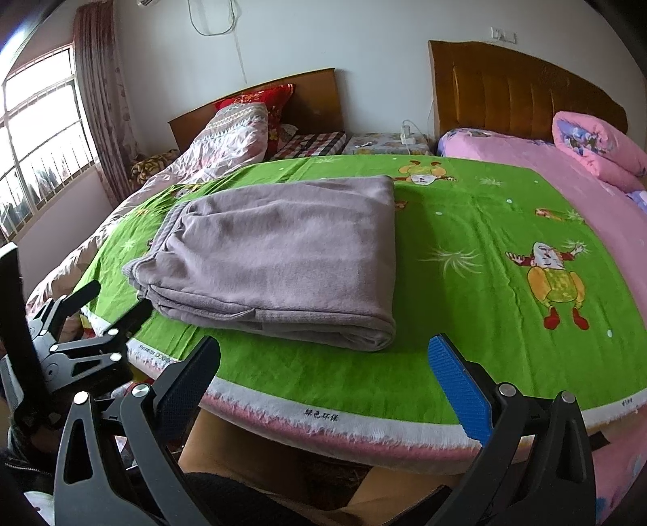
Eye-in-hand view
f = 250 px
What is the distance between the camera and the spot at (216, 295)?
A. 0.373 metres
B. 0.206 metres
B
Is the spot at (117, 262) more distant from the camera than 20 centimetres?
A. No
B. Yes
B
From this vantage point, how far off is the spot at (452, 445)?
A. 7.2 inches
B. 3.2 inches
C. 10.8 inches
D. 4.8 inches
D
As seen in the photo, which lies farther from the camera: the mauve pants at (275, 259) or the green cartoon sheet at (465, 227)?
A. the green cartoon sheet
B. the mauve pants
A
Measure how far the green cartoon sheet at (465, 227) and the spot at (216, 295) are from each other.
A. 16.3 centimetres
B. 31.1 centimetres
B
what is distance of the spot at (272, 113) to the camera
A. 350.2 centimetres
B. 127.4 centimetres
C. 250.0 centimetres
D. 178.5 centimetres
B
